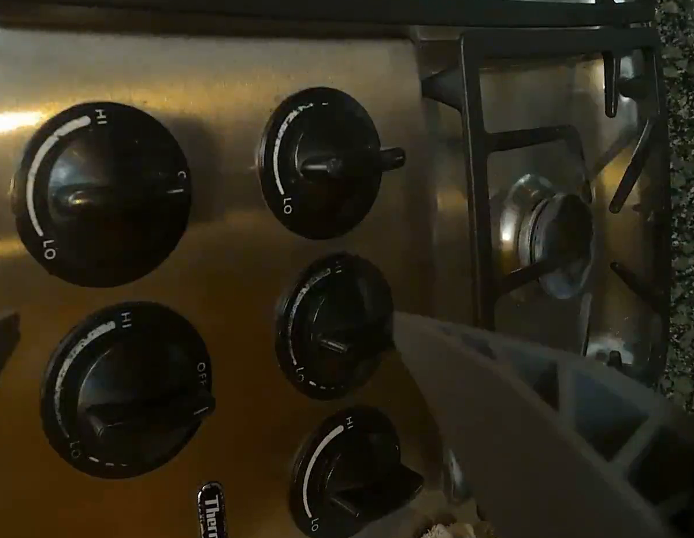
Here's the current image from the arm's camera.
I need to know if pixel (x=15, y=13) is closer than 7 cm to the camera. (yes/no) no
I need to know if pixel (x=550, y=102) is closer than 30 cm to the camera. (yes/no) no
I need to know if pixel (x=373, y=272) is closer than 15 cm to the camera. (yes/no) no
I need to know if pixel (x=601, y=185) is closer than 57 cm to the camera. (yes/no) yes
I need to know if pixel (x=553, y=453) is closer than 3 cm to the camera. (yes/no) no
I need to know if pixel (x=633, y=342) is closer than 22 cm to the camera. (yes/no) no
